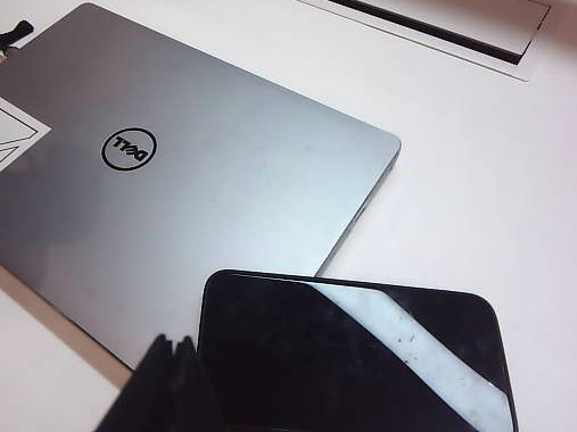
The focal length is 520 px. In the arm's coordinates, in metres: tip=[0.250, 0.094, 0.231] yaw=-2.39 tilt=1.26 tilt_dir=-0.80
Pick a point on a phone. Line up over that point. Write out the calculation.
Phone: pixel (355, 352)
Spot straight below the gripper: below the image
Gap right in the image ≈ 0.070 m
Gap up in the image ≈ 0.069 m
Image right, in the arm's axes = (cos(yaw), sin(yaw)) = (cos(-2.39), sin(-2.39)) = (-0.731, -0.683)
Image up, in the arm's axes = (-sin(yaw), cos(yaw)) = (0.683, -0.731)
Move = gap right × image right + gap up × image up = 0.070 × (-0.731, -0.683) + 0.069 × (0.683, -0.731) = (-0.004, -0.098) m
Goal = tip + move = (0.250, 0.094) + (-0.004, -0.098) = (0.246, -0.004) m
Distance to move = √((-0.004)² + (-0.098)²) = 0.098 m
Lined up before the move (within 0.02 m)? 0.098 ≥ 0.02, so no
